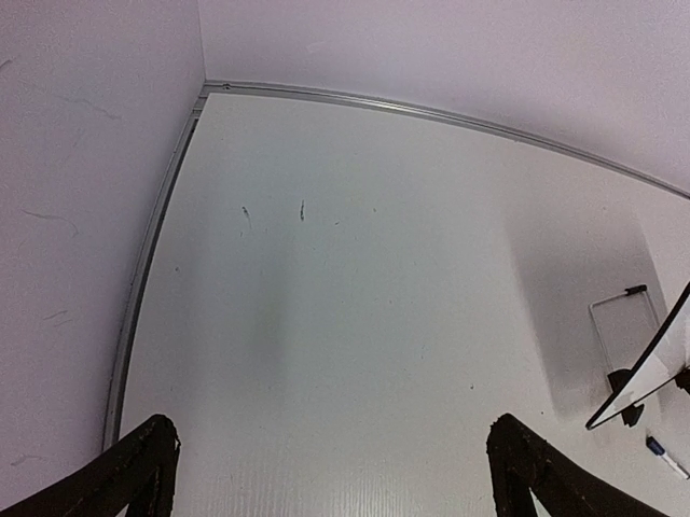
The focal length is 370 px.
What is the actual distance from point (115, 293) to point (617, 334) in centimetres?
61.2

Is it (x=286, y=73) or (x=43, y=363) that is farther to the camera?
(x=286, y=73)

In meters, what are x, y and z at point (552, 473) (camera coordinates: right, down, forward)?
(0.047, 0.048, 0.060)

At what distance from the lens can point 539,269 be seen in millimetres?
420

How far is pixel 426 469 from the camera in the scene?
0.301 metres

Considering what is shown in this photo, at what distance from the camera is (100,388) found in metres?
0.284

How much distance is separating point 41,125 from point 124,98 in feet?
0.386

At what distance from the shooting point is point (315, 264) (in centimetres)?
38.2

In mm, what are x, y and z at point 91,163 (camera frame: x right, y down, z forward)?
(-200, -73, 248)

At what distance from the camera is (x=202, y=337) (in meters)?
0.331

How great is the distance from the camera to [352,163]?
1.475ft

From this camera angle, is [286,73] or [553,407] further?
[286,73]

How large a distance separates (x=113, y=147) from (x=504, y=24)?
0.497 meters

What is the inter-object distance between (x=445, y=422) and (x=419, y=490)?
0.072 metres

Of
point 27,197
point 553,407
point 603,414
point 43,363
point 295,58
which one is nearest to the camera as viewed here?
point 27,197

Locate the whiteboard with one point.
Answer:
(666,361)

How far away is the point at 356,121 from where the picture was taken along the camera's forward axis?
48.7cm

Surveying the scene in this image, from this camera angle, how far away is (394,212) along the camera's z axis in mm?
425
